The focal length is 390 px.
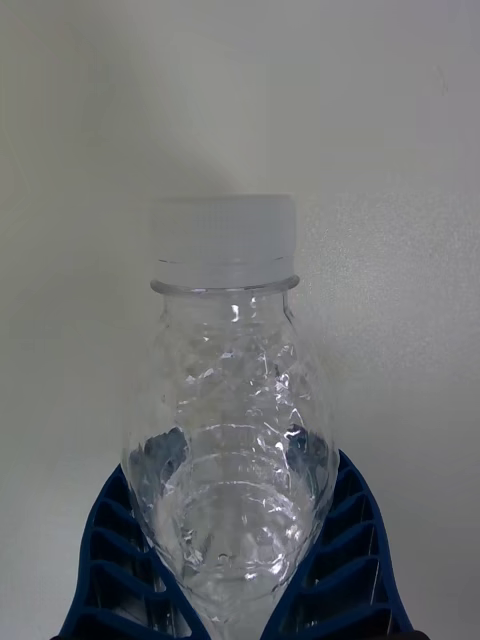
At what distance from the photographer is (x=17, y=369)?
154mm

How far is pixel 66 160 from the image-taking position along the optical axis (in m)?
0.137

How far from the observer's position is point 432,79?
0.408 feet

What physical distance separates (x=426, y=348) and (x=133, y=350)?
108 millimetres

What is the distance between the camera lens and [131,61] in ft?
0.425

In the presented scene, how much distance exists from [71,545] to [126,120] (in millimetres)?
172

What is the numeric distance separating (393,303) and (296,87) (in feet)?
0.261

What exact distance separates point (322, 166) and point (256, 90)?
3.3 cm

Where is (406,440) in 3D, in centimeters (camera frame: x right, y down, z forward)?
(6.3, 4.5, 14.7)

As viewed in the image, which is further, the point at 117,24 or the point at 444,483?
the point at 444,483

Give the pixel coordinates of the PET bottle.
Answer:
(228, 420)

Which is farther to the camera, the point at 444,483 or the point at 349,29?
the point at 444,483

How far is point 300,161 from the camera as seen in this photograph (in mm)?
132

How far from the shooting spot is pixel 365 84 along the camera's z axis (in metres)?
0.126

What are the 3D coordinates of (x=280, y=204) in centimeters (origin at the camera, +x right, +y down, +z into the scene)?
(1.5, -4.1, 13.7)

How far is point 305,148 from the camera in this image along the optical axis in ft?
0.431

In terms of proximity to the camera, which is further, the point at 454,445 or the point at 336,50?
the point at 454,445

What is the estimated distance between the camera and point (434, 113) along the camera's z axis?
12.6 cm
